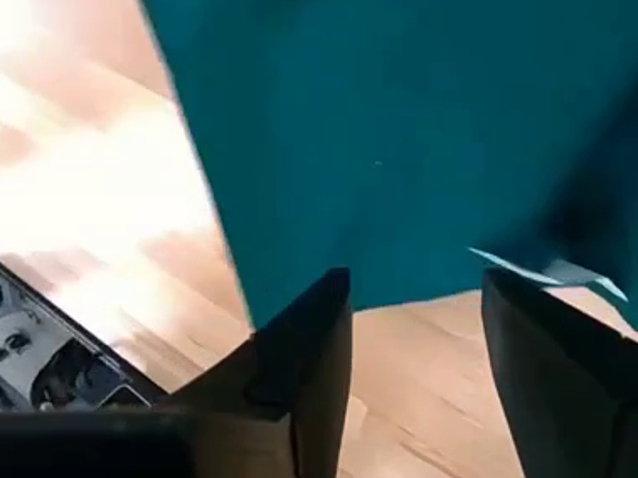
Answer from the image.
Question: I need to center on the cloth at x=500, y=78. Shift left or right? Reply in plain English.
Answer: For the cloth, it's right.

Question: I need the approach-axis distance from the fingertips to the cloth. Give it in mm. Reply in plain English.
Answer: Roughly 59 millimetres.

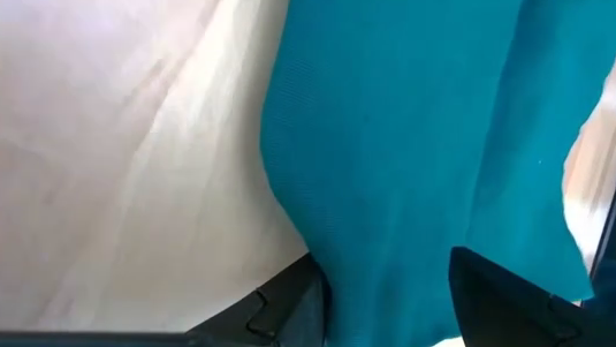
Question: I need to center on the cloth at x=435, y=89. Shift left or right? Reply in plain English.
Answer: For the cloth at x=435, y=89, it's right.

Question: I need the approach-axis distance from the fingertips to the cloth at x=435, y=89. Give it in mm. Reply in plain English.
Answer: Roughly 42 millimetres.

